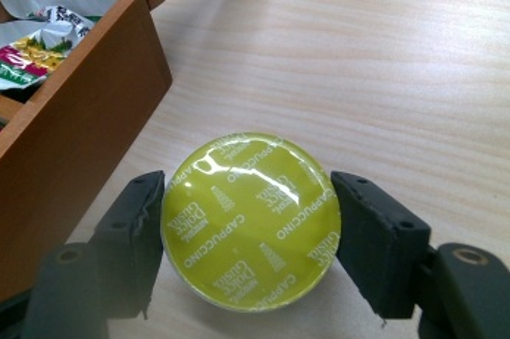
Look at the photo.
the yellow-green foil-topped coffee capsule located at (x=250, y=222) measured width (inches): 1.9
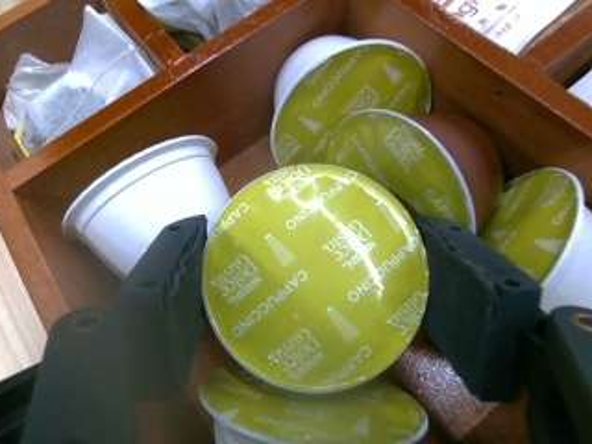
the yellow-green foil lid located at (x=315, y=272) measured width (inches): 1.9
